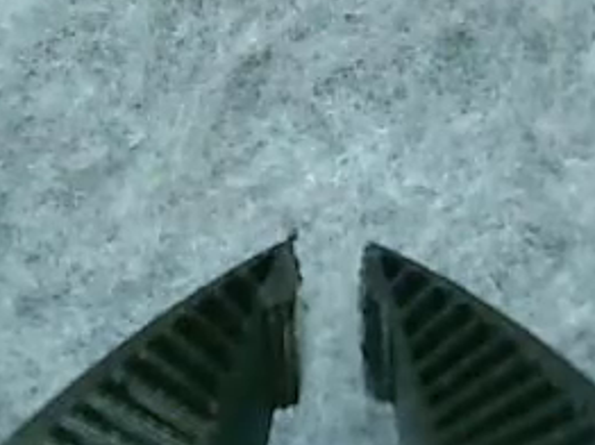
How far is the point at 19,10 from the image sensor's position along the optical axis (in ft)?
0.50

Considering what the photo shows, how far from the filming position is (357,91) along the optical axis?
13.6 cm

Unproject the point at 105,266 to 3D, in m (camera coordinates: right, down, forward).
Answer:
(-0.027, 0.006, 0.149)

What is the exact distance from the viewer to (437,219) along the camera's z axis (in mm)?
134

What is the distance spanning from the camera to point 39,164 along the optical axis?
0.15 meters

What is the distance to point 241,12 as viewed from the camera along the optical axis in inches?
5.54

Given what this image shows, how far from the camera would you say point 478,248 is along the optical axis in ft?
0.43

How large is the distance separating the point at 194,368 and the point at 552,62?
59 millimetres

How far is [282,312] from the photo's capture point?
11.6 cm

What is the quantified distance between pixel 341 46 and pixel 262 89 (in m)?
0.01

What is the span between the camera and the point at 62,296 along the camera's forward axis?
152mm

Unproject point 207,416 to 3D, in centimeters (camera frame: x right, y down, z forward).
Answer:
(-0.8, 1.8, 10.0)

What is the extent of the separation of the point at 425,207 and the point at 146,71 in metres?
0.04

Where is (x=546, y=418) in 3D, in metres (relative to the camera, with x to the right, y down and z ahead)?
(0.023, 0.018, 0.095)

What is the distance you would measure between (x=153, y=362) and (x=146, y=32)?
0.06 meters

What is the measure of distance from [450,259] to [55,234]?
0.190 ft

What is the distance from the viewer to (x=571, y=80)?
0.13 m
